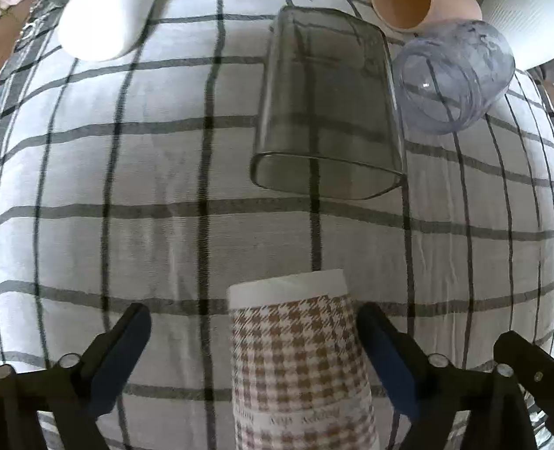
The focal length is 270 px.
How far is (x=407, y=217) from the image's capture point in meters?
0.149

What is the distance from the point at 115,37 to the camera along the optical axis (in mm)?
123

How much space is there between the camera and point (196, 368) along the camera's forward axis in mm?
126

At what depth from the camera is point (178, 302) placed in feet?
0.427

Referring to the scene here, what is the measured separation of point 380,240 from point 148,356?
5.72 inches

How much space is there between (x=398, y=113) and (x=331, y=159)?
4.5cm

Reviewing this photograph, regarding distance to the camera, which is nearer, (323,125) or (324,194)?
(323,125)

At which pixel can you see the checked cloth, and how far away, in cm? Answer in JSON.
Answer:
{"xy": [151, 179], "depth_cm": 13.7}

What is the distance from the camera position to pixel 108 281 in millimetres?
127

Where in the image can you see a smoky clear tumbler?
(327, 109)

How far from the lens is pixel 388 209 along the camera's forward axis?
14.8cm

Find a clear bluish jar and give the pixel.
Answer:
(454, 78)

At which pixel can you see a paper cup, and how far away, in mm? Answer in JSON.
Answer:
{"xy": [300, 385], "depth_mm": 77}

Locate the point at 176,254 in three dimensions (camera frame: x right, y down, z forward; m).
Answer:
(-0.052, 0.016, 0.133)

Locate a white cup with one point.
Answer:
(108, 17)

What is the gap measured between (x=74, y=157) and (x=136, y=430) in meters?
0.181

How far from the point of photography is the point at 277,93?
9.5cm

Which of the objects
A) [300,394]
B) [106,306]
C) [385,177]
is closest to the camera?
[300,394]

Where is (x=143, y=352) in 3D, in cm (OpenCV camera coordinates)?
(-7.2, 7.1, 12.4)

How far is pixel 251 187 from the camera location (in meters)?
0.142

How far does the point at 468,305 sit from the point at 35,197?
1.000 feet

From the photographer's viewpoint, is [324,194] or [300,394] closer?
[300,394]
